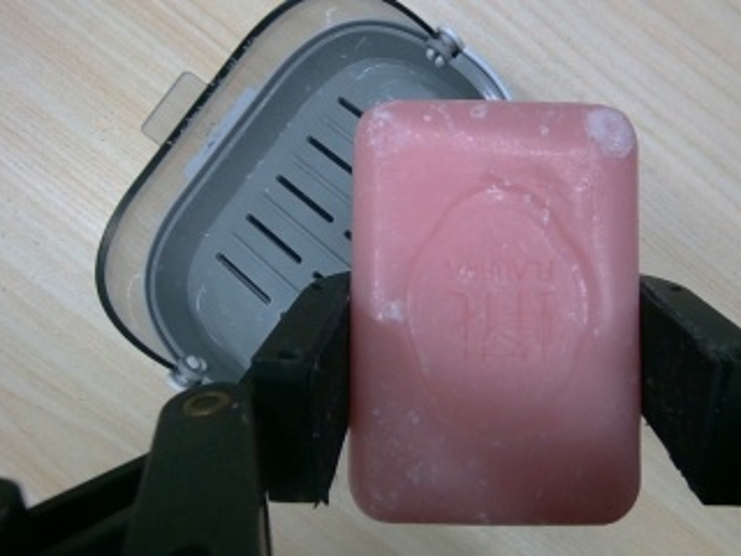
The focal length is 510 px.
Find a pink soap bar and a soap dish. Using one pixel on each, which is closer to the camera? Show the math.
Pink soap bar: at (496, 411), depth ≈ 8.2 cm
Soap dish: at (230, 223), depth ≈ 16.8 cm
Compare the depths: 8.2 < 16.8
Answer: pink soap bar
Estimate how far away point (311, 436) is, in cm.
7.0
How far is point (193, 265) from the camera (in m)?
0.168
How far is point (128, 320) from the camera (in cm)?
19.4
